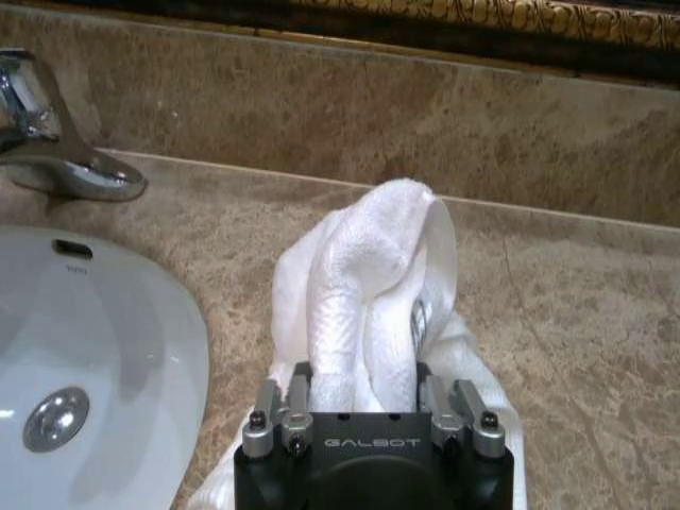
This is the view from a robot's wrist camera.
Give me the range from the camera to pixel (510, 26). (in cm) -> 38.1 cm.
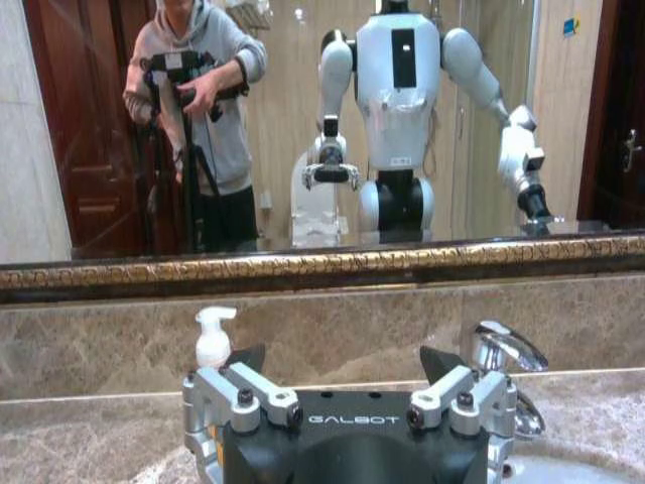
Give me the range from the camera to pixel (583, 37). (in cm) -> 138.5 cm.
